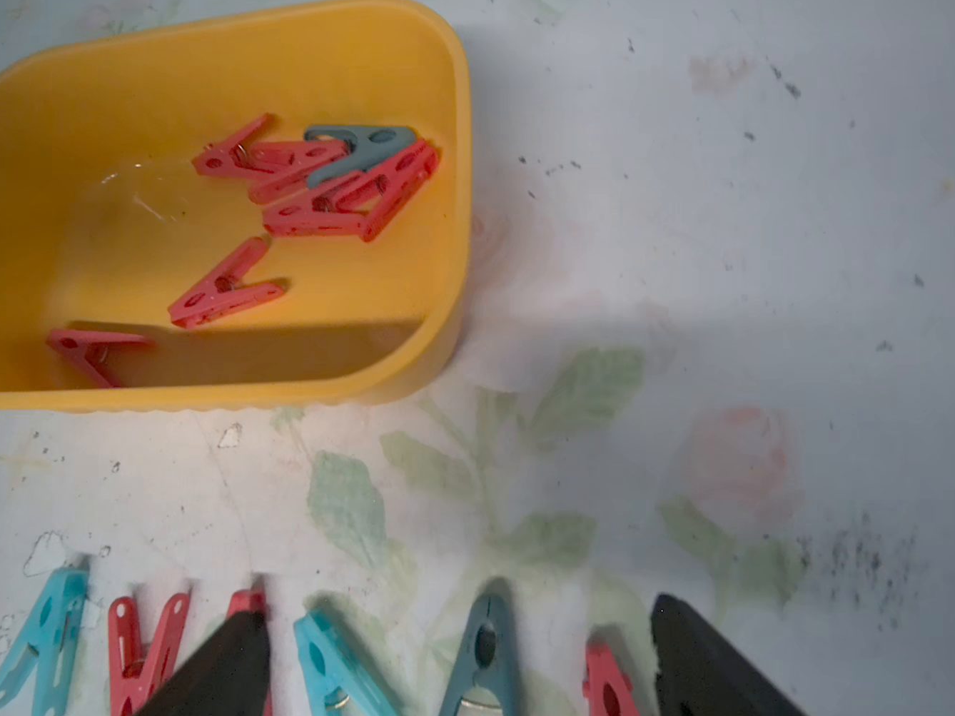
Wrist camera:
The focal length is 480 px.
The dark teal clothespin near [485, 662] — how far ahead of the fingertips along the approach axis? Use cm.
5.0
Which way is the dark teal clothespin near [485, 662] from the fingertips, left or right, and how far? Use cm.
right: 1.4
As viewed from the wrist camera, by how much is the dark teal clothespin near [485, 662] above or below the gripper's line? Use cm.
down: 9.0
